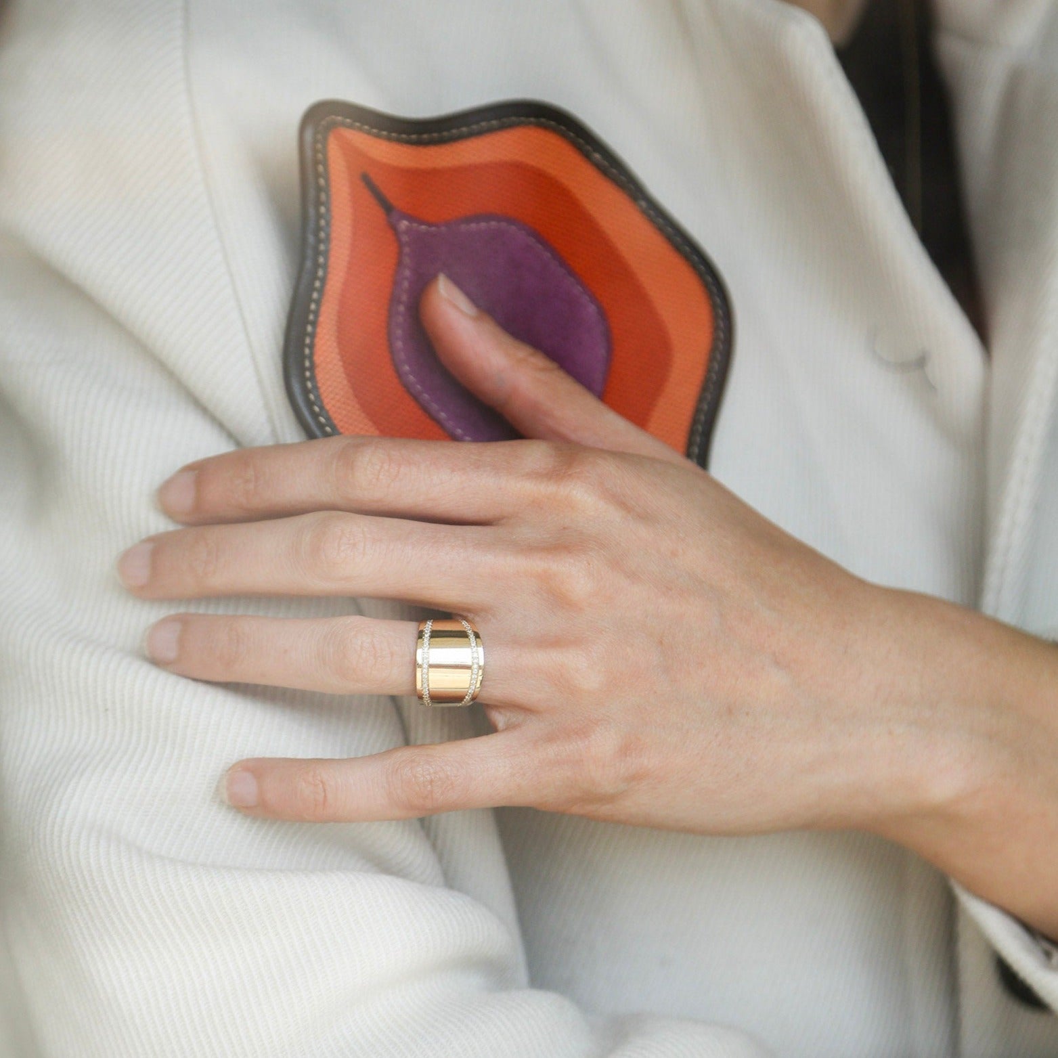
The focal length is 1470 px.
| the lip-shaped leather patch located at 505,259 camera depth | 36.2 cm |
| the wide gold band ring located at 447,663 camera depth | 31.1 cm |
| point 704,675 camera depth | 33.2 cm |
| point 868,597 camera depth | 35.6 cm |
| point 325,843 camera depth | 32.1 cm |
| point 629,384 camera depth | 37.7 cm |
